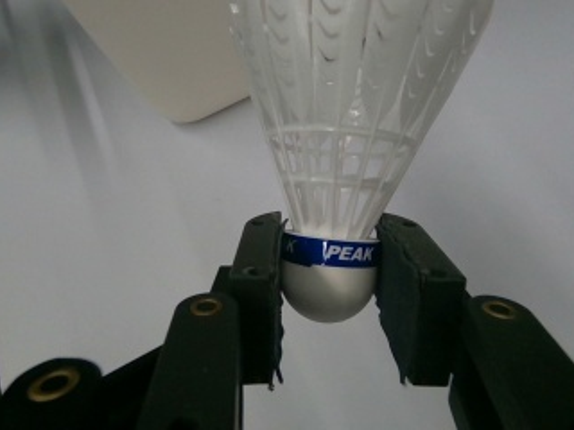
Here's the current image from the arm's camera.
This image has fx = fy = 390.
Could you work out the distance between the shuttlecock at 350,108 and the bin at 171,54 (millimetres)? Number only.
188
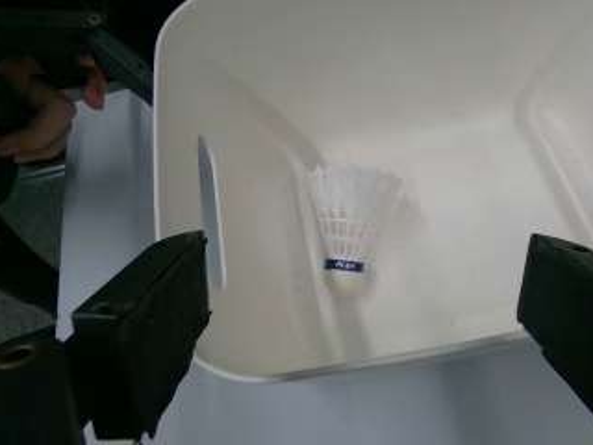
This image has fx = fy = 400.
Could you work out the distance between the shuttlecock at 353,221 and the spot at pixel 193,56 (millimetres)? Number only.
129
